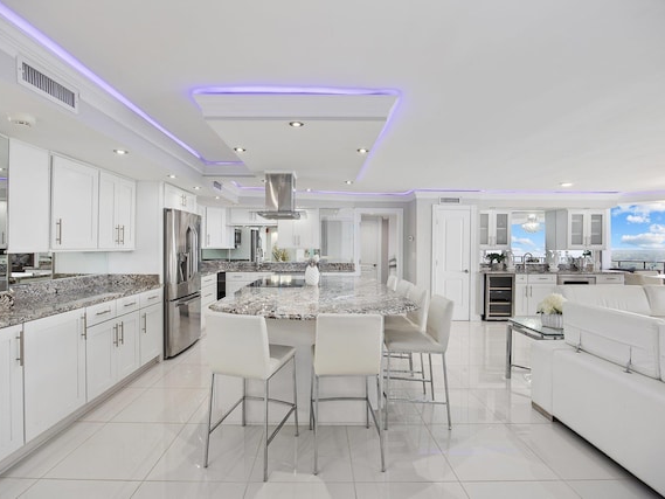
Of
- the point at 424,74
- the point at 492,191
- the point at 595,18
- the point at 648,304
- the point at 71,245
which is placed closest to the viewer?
the point at 595,18

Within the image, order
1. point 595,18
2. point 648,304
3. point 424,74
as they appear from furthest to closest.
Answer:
1. point 648,304
2. point 424,74
3. point 595,18

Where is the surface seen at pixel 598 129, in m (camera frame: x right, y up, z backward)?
(2.38, 1.08, -3.29)

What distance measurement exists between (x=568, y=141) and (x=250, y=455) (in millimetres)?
4016

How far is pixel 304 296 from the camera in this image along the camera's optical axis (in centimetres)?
303

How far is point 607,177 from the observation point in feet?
17.5

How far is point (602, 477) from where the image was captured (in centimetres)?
216

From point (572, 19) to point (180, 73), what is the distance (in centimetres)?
216

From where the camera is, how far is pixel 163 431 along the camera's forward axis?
2.60 meters

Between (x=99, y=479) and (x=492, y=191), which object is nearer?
(x=99, y=479)

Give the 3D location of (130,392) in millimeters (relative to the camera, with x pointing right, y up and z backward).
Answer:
(-1942, -1366, -3340)

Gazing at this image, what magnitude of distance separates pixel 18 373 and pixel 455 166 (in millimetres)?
4781

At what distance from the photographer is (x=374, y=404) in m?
2.84

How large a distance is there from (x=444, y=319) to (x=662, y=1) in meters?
2.02

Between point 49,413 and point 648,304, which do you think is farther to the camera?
point 648,304

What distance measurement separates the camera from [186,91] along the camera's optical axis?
8.20ft

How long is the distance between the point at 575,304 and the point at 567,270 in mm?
5029

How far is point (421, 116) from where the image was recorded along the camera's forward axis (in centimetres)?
295

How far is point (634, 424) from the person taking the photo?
2054mm

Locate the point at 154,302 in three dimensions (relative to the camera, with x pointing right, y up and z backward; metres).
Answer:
(-2.06, -0.61, -4.04)

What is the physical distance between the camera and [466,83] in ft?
7.86

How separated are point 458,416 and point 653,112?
287cm

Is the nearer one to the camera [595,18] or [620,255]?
[595,18]
